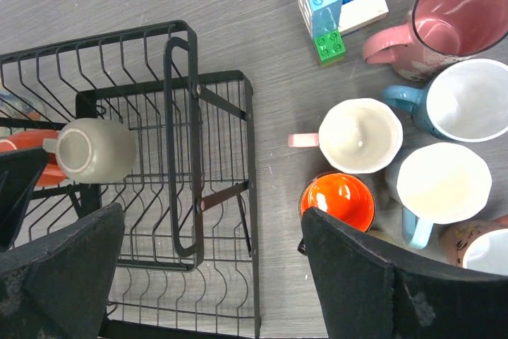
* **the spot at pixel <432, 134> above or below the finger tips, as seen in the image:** above
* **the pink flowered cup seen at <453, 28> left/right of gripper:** right
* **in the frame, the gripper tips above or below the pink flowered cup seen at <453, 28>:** below
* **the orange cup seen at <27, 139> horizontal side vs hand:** left
